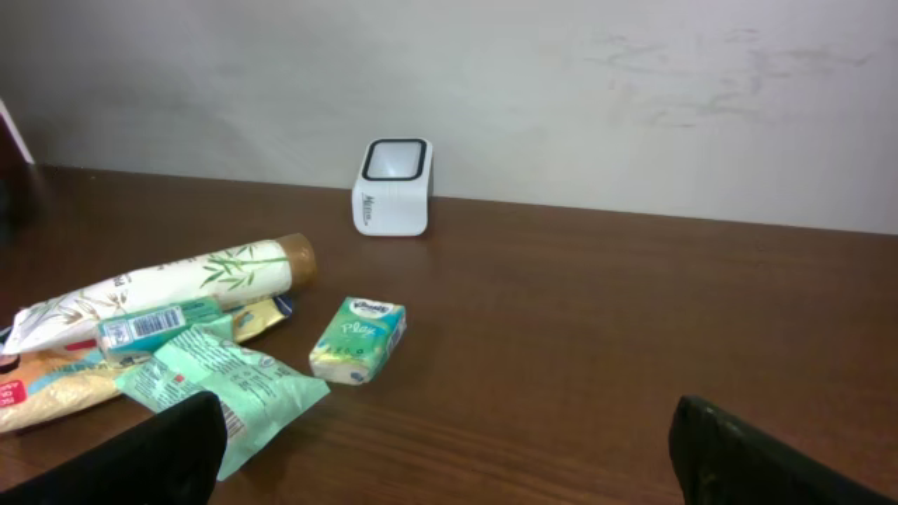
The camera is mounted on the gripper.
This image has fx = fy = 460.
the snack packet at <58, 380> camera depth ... 30.6 cm
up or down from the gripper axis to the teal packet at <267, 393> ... down
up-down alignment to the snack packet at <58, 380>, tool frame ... 13.6 cm down
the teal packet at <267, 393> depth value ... 29.2 cm
